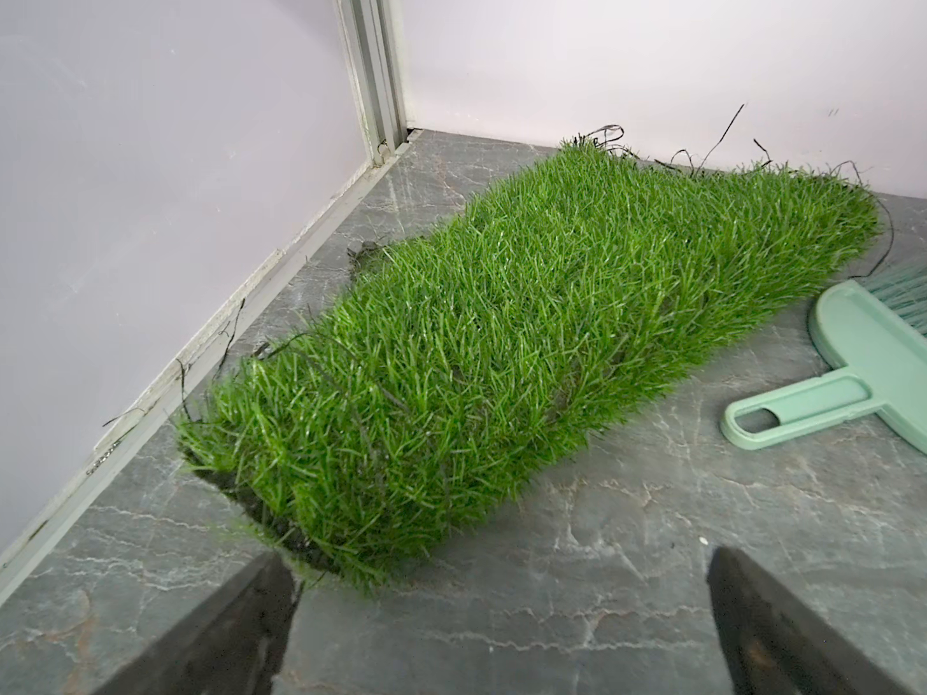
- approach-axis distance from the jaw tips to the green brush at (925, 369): 12.3 centimetres.
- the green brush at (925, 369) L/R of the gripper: Right.
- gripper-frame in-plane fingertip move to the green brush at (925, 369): Right by 22.0 centimetres, down by 2.5 centimetres.
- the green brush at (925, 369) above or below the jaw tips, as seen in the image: Above.
